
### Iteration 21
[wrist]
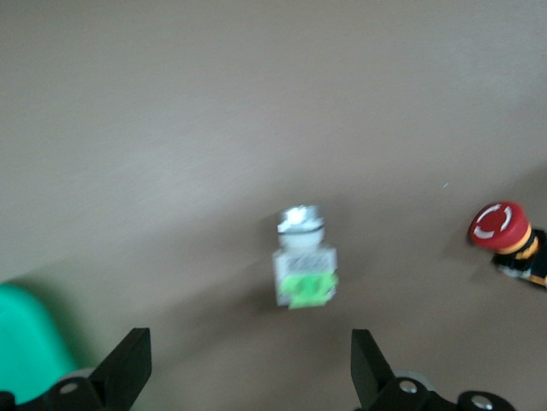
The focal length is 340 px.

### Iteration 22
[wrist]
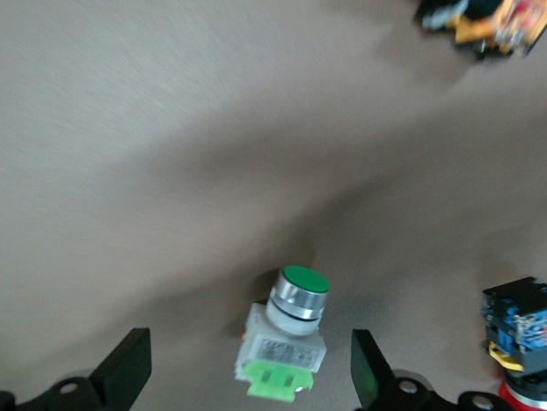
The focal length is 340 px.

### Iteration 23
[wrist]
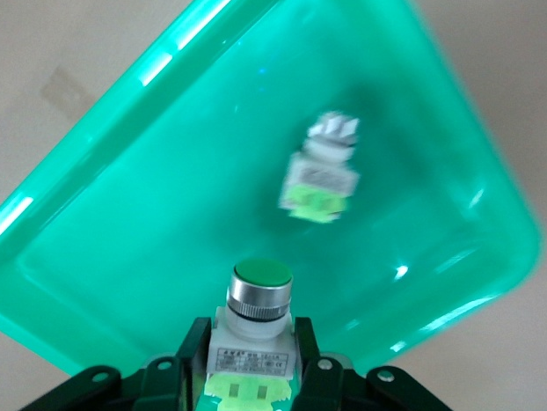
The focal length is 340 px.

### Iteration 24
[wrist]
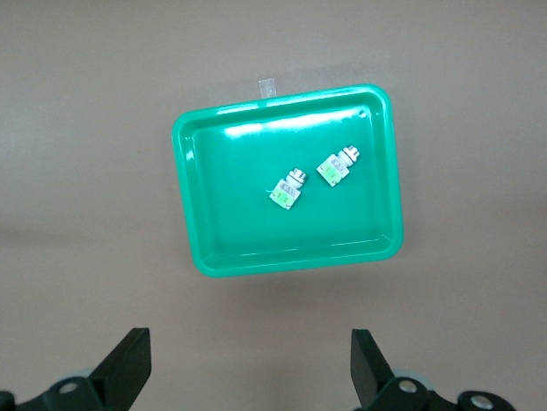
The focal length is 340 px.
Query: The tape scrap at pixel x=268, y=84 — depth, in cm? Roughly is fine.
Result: 52 cm
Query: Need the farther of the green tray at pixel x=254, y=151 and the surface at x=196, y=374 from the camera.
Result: the surface at x=196, y=374
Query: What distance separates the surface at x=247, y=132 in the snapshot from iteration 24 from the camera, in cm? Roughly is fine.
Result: 54 cm
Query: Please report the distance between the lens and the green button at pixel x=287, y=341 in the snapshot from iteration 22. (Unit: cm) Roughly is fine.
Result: 16 cm
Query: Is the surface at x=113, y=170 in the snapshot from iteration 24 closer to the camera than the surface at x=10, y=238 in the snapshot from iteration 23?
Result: no
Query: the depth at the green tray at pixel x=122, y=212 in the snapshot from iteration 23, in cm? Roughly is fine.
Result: 24 cm
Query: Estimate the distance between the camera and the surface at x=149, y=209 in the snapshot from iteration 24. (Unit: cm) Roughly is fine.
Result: 58 cm
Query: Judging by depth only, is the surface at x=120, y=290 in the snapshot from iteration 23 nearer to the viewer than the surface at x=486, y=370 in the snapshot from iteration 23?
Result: yes
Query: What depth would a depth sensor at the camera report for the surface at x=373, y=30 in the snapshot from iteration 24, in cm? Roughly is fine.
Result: 50 cm
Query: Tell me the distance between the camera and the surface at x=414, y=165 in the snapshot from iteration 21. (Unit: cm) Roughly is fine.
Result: 25 cm
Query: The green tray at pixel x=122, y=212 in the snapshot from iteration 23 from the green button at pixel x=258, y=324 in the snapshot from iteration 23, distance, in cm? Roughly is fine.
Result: 14 cm
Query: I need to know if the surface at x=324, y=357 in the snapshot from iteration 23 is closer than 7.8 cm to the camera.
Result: no
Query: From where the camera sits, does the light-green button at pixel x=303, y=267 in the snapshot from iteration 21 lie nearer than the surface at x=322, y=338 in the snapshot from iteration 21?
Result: yes
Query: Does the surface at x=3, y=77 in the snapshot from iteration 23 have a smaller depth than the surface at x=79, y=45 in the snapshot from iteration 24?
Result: yes
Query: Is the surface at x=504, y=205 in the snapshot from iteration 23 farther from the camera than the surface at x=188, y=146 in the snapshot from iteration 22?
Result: yes
